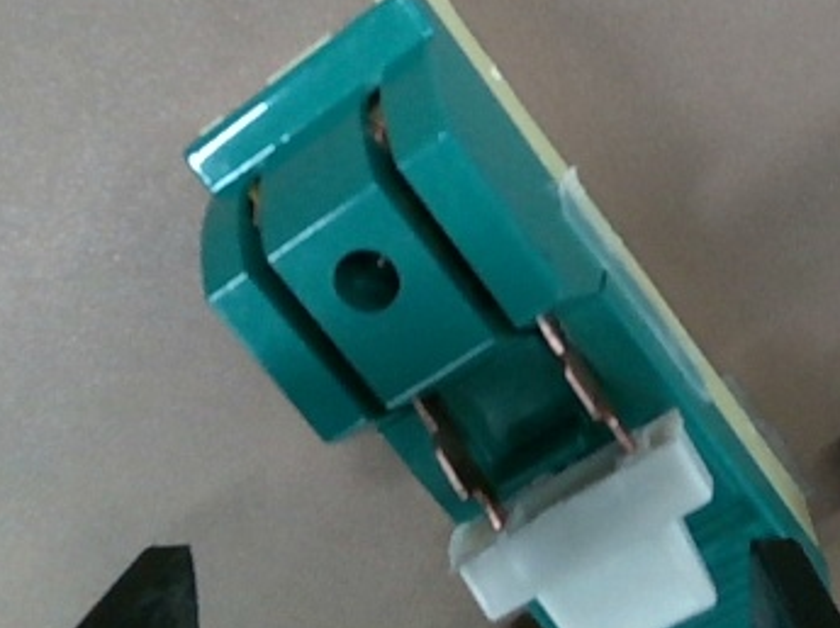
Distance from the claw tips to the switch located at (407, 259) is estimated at 7.0 centimeters.
